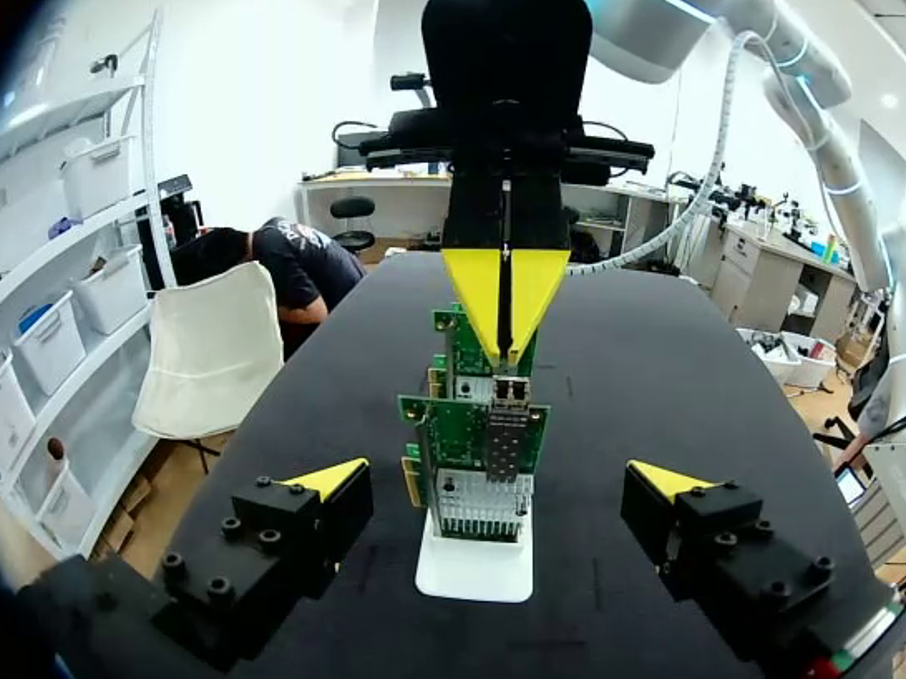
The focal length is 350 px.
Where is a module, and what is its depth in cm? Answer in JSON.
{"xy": [470, 464], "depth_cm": 16.5}
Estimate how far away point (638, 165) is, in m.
0.148
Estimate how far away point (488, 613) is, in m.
0.180
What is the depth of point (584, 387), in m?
0.389
